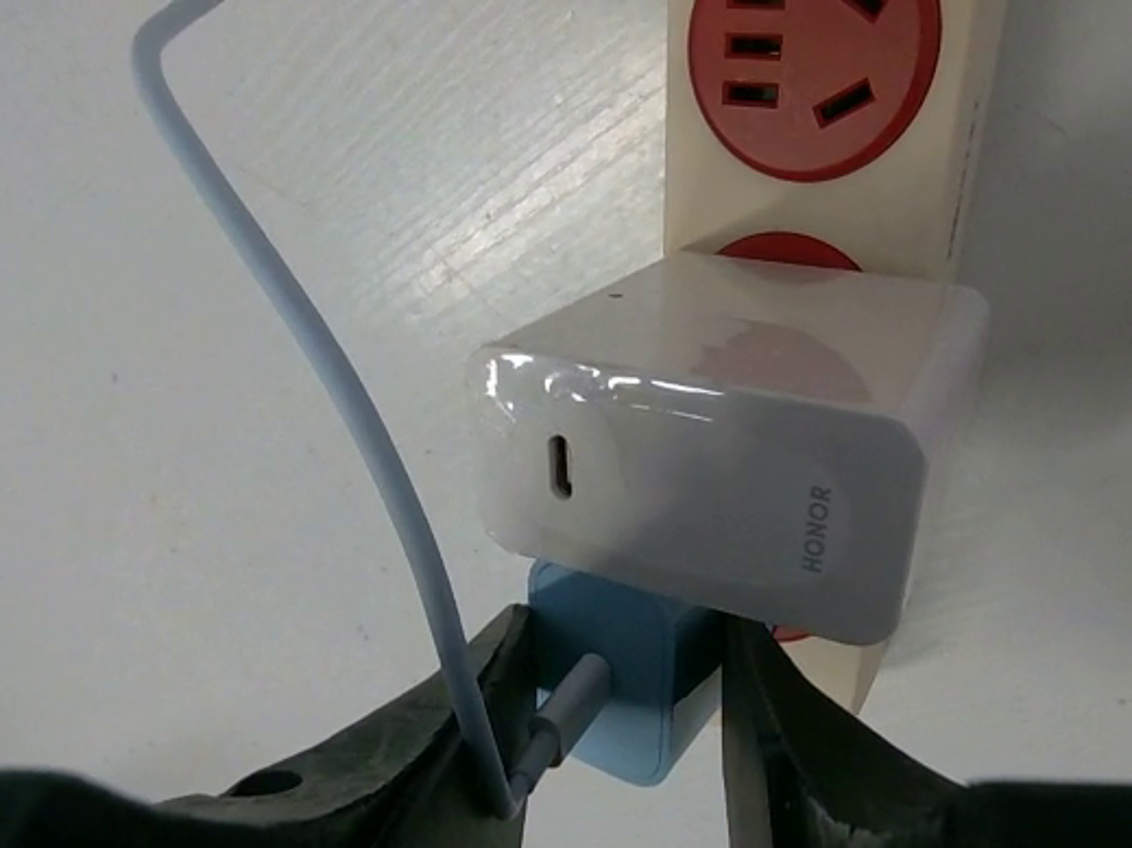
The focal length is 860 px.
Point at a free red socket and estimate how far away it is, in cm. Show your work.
Pixel: (810, 86)
Opposite edges: (694, 90), (928, 90)
Apparent size = 928 - 694 = 234 px
Real size ~ 3.3 cm
Distance from the camera = focal length * real size / apparent size = 860 * 3.3 / 234 = 12.1 cm
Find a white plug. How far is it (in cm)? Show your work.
Pixel: (718, 434)
Opposite edges: (477, 354), (939, 474)
Apparent size = sqrt((939 - 477)**2 + (474 - 354)**2) = 477 px
Real size ~ 5.7 cm
Distance from the camera = focal length * real size / apparent size = 860 * 5.7 / 477 = 10.3 cm
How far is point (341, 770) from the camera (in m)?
0.079
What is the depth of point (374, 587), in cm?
24.2
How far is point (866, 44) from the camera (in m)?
0.115
